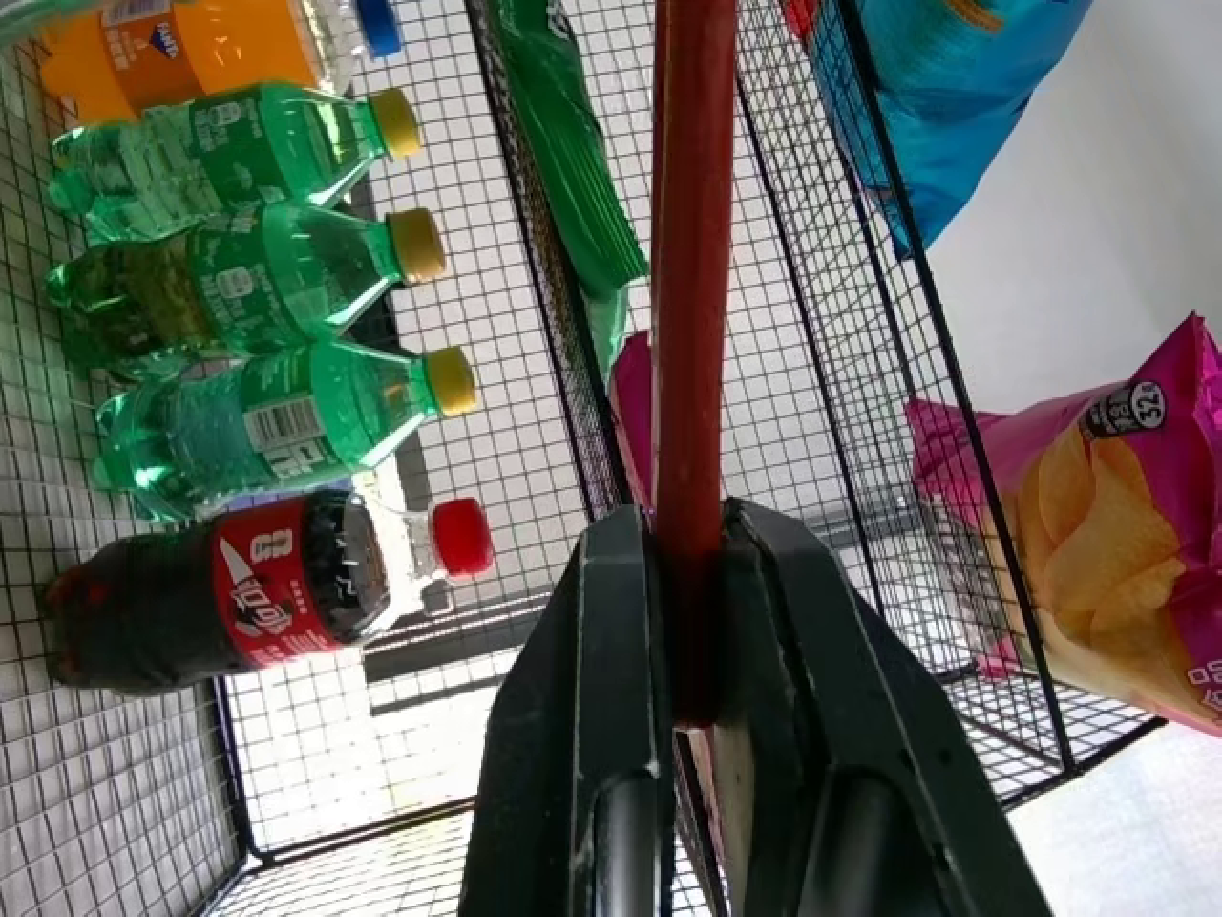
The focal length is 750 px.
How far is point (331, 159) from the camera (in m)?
0.35
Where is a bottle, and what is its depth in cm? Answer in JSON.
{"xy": [294, 419], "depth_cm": 30.6}
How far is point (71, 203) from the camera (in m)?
0.33
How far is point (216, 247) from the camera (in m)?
0.30
